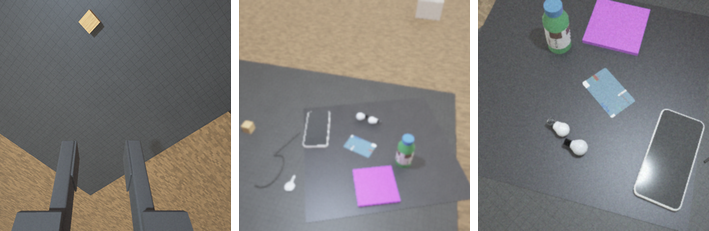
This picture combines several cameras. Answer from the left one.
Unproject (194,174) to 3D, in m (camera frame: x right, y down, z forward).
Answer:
(0.751, 0.562, 1.852)

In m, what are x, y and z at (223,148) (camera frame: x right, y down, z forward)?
(0.924, 0.290, 1.696)

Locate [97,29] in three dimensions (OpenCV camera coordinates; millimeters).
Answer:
(-35, -164, 347)

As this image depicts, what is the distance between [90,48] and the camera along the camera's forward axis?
365 millimetres

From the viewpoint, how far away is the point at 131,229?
235.6 cm

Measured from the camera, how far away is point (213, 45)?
0.368 m

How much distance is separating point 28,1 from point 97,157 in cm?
39.0

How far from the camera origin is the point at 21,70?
38.3 cm

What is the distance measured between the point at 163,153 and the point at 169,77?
4.681 ft

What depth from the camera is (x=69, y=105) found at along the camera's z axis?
42.8 cm

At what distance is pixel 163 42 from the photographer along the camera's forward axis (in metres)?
0.363

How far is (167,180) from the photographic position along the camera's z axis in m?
1.897

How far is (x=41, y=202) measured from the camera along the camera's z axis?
2102mm

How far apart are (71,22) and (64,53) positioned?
60mm

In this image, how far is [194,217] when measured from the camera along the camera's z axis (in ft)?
7.247

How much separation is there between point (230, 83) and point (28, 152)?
52.1 centimetres
